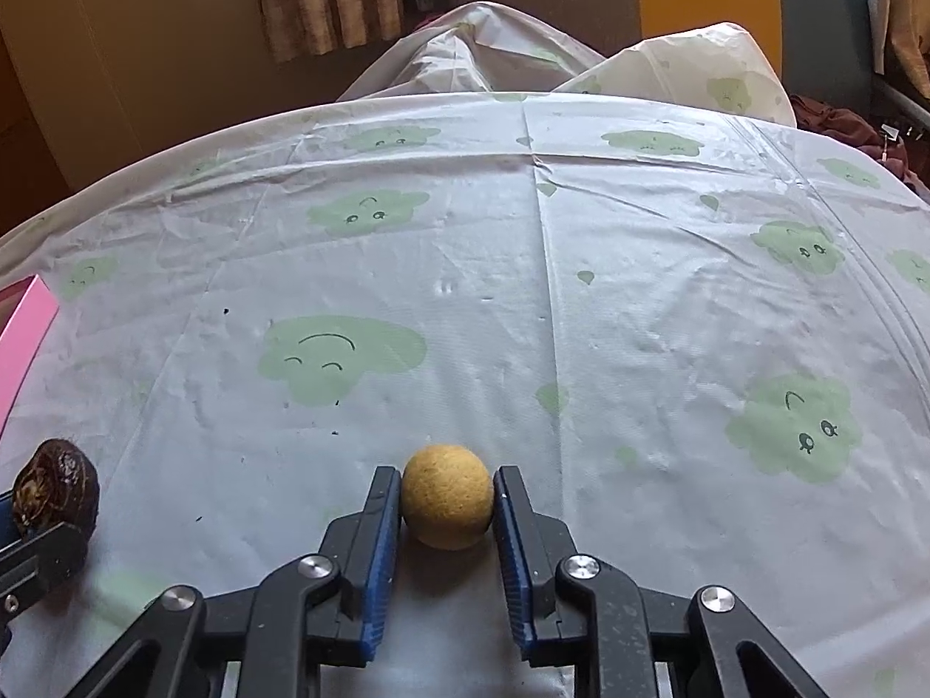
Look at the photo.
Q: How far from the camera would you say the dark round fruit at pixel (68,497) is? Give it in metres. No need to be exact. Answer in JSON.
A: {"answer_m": 0.11}
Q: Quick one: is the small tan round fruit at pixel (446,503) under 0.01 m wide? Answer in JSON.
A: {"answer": false}
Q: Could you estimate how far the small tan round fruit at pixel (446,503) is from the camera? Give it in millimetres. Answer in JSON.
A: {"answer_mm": 106}
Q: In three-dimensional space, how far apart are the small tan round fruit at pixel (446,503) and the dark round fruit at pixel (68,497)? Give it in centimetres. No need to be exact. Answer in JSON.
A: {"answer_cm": 12}
